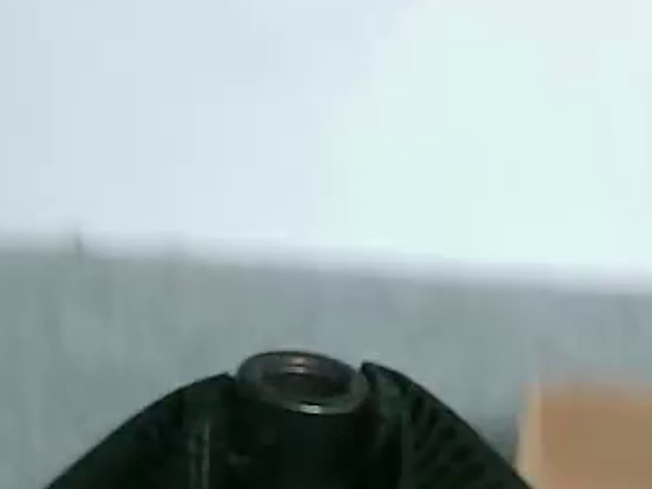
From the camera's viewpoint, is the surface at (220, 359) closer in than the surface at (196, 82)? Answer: yes
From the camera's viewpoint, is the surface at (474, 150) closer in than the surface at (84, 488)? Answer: no
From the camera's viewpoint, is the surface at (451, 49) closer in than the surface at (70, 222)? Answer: yes
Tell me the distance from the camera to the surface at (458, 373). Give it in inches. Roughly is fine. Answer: about 15 inches
